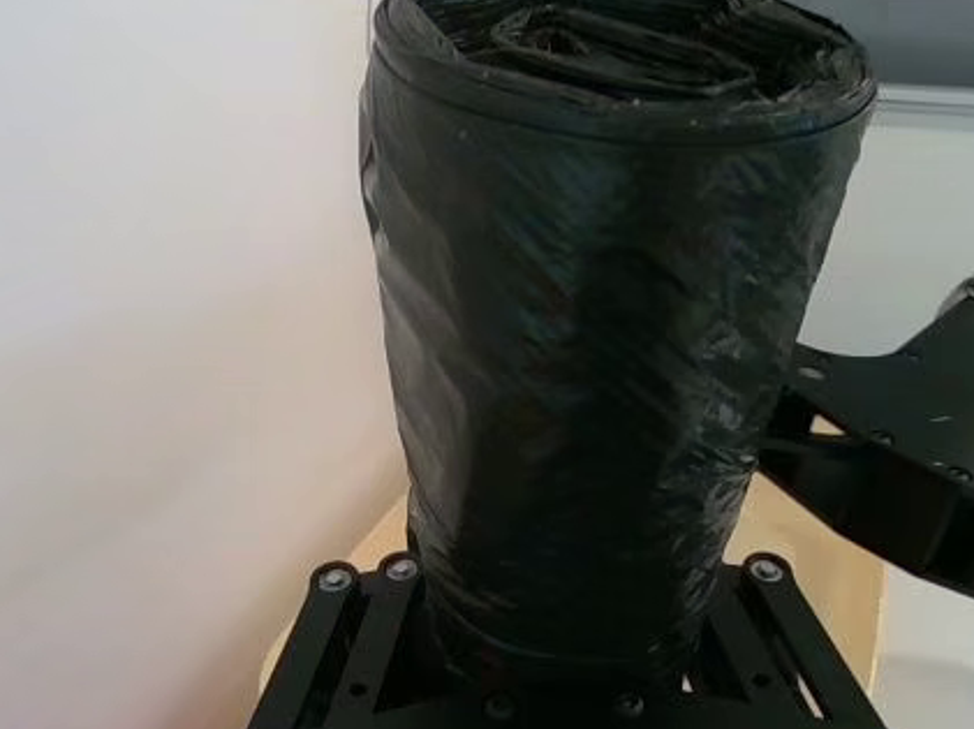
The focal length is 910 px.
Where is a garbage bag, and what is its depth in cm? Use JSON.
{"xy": [607, 149], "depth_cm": 7.3}
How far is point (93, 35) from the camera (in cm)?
29.3
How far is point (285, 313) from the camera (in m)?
0.425
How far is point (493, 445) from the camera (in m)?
0.099
